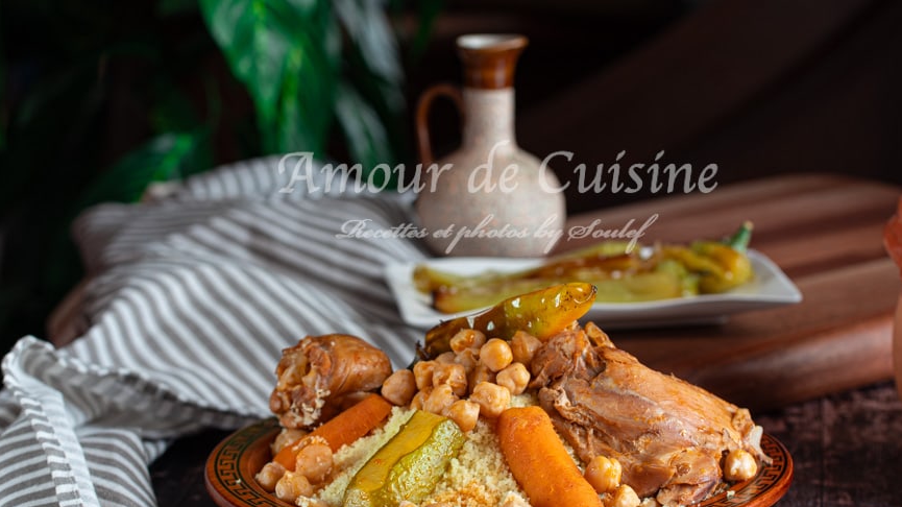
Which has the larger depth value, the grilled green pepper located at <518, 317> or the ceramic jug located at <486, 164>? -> The ceramic jug
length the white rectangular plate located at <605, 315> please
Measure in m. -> 0.281 meters
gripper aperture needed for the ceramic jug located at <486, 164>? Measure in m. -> 0.092 meters
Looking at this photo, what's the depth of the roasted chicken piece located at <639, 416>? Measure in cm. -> 88.7 centimeters
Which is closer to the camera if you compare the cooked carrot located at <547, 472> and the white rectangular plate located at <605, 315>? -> The cooked carrot
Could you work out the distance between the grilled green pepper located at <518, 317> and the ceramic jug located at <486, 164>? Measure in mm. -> 491 millimeters
